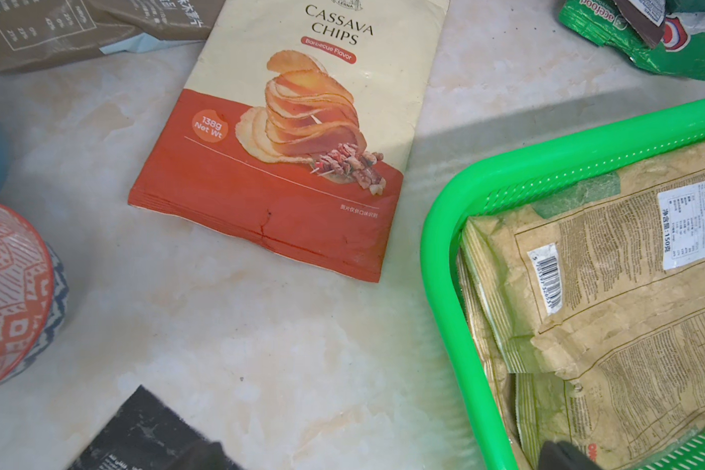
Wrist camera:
Question: distance camera the cream-and-orange bag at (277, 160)
(in m) Digits only.
Answer: 0.272

Question: Determine whether the cream-and-orange bag is positioned to the right of the gripper in the frame. Write 1 for yes and 0 for no.
Answer: 0

Question: What's the tool-frame vertical offset between the gripper's line and the cream-and-orange bag? (in m) Digits only. Count up as positive.
Answer: 0.031

